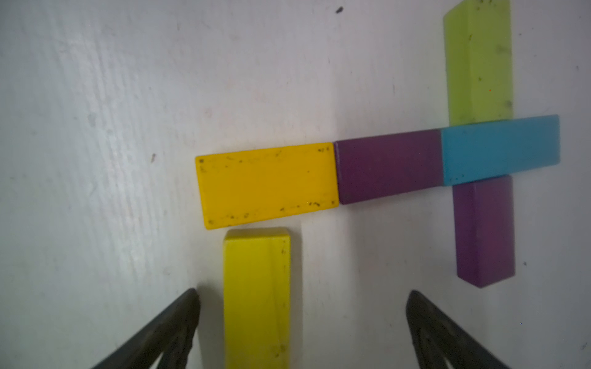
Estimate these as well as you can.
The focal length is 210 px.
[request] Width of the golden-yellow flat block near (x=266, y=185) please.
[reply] 2.8 cm
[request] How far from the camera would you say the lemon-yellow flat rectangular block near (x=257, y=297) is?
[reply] 9.0 cm
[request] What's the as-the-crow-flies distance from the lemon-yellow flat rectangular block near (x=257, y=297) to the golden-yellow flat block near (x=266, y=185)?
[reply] 4.6 cm
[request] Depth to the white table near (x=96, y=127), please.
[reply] 8.3 cm
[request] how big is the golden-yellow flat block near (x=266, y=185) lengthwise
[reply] 5.8 cm
